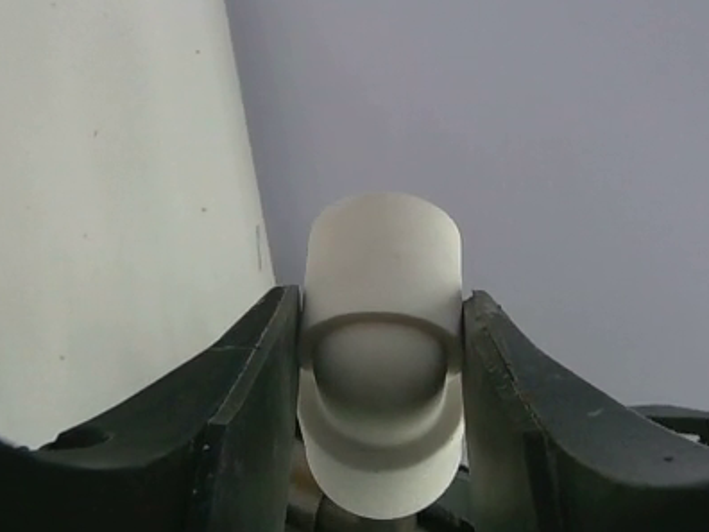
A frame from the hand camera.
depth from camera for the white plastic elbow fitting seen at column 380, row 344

~13.1 centimeters.

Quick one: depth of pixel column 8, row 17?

~39.6 centimeters.

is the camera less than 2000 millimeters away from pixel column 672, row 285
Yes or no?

Yes.

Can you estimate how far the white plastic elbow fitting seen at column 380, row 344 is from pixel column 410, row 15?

~68.1 centimeters.

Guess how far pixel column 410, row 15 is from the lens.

~74.5 centimeters.

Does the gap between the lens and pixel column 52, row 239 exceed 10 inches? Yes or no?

Yes.

